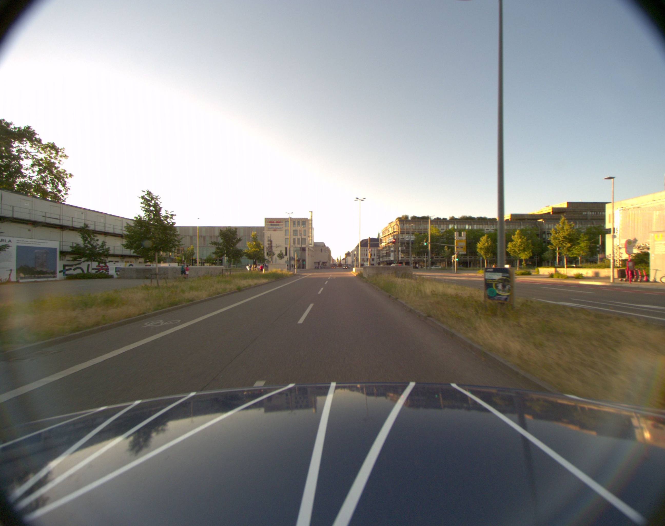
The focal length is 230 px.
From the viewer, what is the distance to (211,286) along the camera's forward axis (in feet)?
44.3

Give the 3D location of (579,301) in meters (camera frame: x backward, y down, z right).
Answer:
(-9.65, 1.48, 10.16)

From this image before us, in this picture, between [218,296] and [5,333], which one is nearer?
[5,333]

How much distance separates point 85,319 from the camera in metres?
6.49

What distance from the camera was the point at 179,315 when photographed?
27.0ft

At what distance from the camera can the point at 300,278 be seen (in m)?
26.3

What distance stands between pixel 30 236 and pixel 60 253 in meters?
2.62

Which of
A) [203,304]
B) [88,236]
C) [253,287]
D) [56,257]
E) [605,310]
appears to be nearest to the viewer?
[605,310]

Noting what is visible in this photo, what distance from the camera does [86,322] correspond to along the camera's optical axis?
244 inches

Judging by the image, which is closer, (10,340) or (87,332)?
(10,340)

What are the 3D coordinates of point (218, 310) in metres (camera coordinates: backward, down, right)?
(-9.01, 1.71, -4.43)

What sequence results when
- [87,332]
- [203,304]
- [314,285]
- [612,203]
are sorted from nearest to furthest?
[87,332] < [203,304] < [314,285] < [612,203]

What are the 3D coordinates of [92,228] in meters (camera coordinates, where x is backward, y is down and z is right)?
(-29.51, -4.61, -30.52)

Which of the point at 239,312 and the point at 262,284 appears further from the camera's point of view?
the point at 262,284

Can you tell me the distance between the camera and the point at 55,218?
24.7m

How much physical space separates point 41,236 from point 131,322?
3070 centimetres

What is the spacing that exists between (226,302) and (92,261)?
88.0ft

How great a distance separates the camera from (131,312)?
733 cm

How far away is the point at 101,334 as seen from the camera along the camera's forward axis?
583 centimetres

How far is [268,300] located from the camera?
1095 cm

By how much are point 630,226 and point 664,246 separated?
14.4m

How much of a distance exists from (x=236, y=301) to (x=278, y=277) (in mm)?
12735

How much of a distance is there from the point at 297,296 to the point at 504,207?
9279mm
